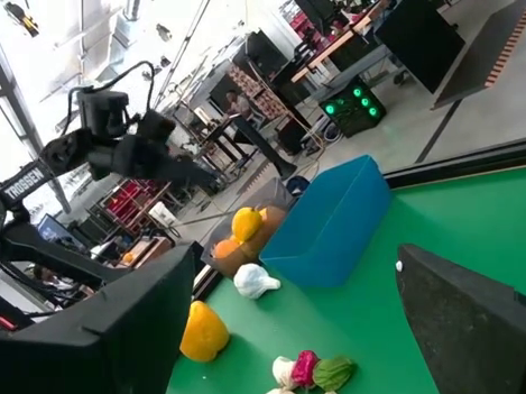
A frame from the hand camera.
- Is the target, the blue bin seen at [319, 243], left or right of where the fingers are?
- For the blue bin, it's right.
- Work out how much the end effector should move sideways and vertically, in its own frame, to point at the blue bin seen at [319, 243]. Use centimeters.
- It's 5.6 centimetres right and 14.1 centimetres down in the gripper's frame.
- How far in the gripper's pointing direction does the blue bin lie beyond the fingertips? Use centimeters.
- Approximately 28.6 centimetres.
